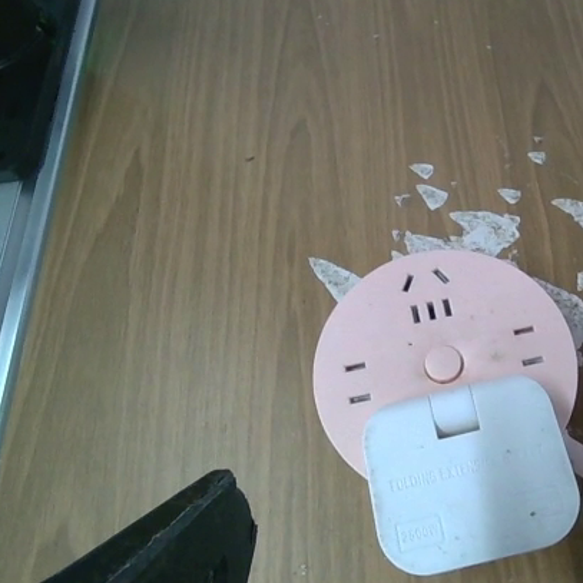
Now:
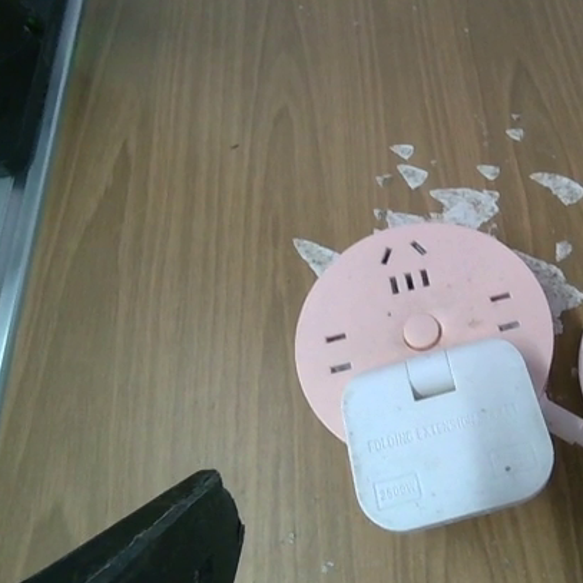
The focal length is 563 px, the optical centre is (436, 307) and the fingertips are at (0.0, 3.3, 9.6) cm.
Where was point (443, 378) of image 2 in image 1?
[467, 416]
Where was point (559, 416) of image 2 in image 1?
[581, 454]
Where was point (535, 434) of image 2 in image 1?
[560, 478]
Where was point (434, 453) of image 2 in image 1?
[458, 495]
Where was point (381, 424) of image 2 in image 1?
[404, 462]
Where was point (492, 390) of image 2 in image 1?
[517, 430]
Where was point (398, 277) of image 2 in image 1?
[420, 305]
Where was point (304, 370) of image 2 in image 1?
[322, 398]
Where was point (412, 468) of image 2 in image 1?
[434, 509]
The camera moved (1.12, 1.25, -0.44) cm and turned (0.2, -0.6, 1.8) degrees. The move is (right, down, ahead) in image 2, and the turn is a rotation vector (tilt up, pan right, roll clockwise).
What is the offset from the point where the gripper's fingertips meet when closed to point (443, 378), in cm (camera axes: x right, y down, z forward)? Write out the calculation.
In image 1: (467, 416)
Lens distortion: small
With the camera's turn undone = (467, 416) rotated by (-0.2, 0.6, -1.8) degrees = (476, 417)
Parallax in y = 417 − 378 = 39 px
Pixels from centre = 417 − 307 = 110 px
Depth = (focal length × move down − pixels from centre × move ahead) ÷ parallax = (563 × 1.25 − 110 × (-0.44)) ÷ 39 = (703.75 − (-48.4)) ÷ 39 = 752.15 ÷ 39 = 19.3 cm
Right of the camera = (x − centre x) × depth ÷ focal length = (443 − 436) × 19.3 ÷ 563 = 0.2 cm
Down from the camera = (y − centre y) × depth ÷ focal length = (378 − 307) × 19.3 ÷ 563 = 2.4 cm
From the fingertips = (right, down, depth) − fingertips = (0.2, 2.4, 19.3) − (0.0, 3.3, 9.6) = (0.2, -0.9, 9.7) cm
If I closed now, would that point be between the fingertips? no
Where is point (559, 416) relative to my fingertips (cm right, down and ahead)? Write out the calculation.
In image 1: (581, 454)
Lens distortion: small
With the camera's turn undone = (581, 454) rotated by (-0.2, 0.6, -1.8) degrees = (592, 452)
Parallax in y = 452 − 416 = 36 px
Pixels from centre = 452 − 307 = 145 px
Depth = (focal length × move down − pixels from centre × move ahead) ÷ parallax = (563 × 1.25 − 145 × (-0.44)) ÷ 36 = (703.75 − (-63.8)) ÷ 36 = 767.55 ÷ 36 = 21.3 cm
Right of the camera = (x − centre x) × depth ÷ focal length = (559 − 436) × 21.3 ÷ 563 = 4.7 cm
Down from the camera = (y − centre y) × depth ÷ focal length = (416 − 307) × 21.3 ÷ 563 = 4.1 cm
From the fingertips = (right, down, depth) − fingertips = (4.7, 4.1, 21.3) − (0.0, 3.3, 9.6) = (4.7, 0.8, 11.7) cm
If I closed now, would that point be between the fingertips? no
